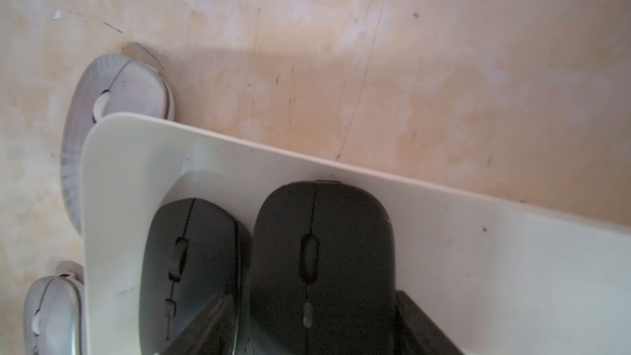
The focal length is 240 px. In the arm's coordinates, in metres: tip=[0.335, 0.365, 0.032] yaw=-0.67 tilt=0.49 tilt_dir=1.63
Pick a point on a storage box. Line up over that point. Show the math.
Storage box: pixel (478, 262)
Spot straight below the gripper: (318, 289)
Gap right in the picture ~ 0.062 m
Gap up in the picture ~ 0.022 m
Picture right, in the arm's axes = (cos(yaw), sin(yaw)) = (cos(-0.67), sin(-0.67)) = (0.784, -0.621)
Picture up, in the arm's axes = (-sin(yaw), cos(yaw)) = (0.621, 0.784)
Move = gap right * picture right + gap up * picture up = 0.062 * (0.784, -0.621) + 0.022 * (0.621, 0.784) = (0.062, -0.021) m
New position = tip + move = (0.335, 0.365) + (0.062, -0.021) = (0.397, 0.344) m
Distance to move = sqrt(0.062**2 + (-0.021)**2) = 0.065 m
Lined up before moving (within 0.02 m)? 0.065 >= 0.02, so no
